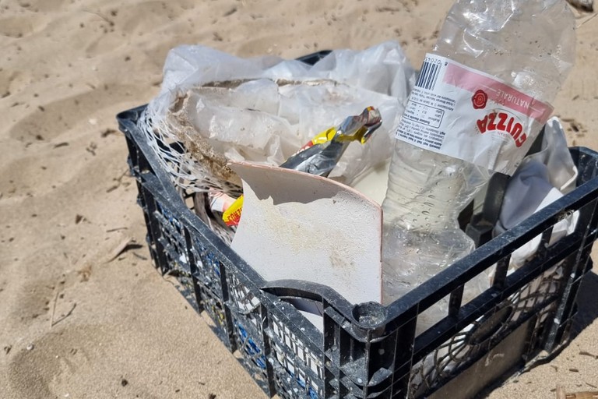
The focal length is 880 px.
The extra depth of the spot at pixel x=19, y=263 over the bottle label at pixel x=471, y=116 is 24.1 centimeters.
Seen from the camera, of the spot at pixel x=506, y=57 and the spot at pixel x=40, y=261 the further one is the spot at pixel x=40, y=261.
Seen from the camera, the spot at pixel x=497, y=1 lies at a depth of 62.9 centimeters.
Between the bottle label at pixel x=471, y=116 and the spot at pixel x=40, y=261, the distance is 44.4 centimeters.
